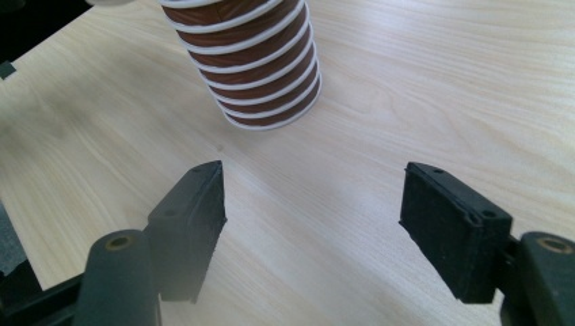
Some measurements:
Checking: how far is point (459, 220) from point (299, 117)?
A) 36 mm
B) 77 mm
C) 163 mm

C

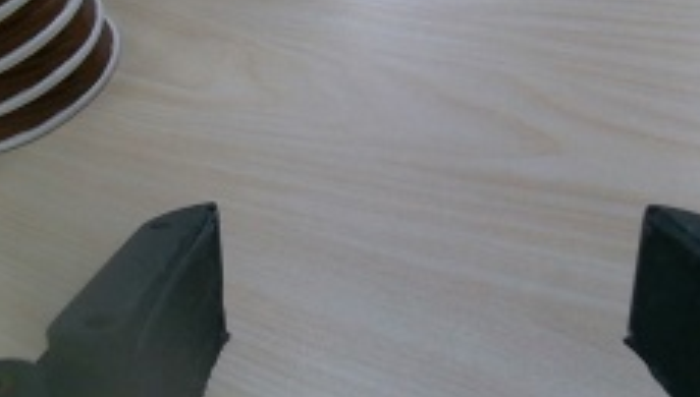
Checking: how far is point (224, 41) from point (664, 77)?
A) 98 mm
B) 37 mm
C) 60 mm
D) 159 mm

D

